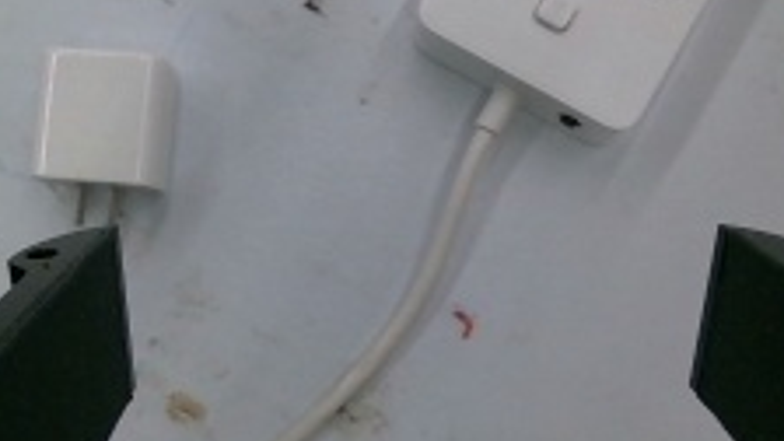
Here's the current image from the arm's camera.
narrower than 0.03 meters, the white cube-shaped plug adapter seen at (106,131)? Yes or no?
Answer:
no
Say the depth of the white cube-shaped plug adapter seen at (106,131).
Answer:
27.8 centimeters
